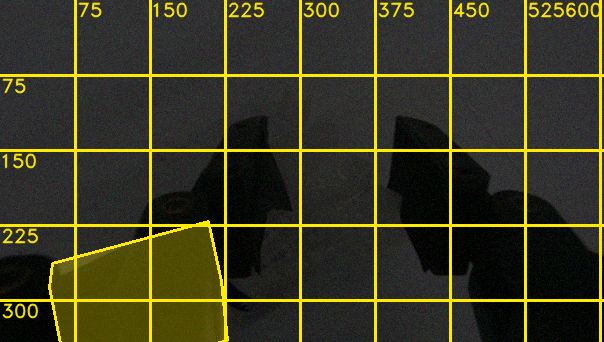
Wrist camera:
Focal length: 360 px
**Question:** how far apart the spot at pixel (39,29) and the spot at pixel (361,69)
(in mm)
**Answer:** Approximately 134 millimetres.

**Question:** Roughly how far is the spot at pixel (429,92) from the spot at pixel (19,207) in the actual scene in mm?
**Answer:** Approximately 170 millimetres.

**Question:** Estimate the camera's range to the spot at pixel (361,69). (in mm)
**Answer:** Approximately 158 millimetres.

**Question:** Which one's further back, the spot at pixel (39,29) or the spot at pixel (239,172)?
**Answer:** The spot at pixel (39,29).

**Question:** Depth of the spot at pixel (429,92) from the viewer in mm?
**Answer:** Approximately 159 millimetres.

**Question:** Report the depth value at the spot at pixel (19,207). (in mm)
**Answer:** Approximately 137 millimetres.

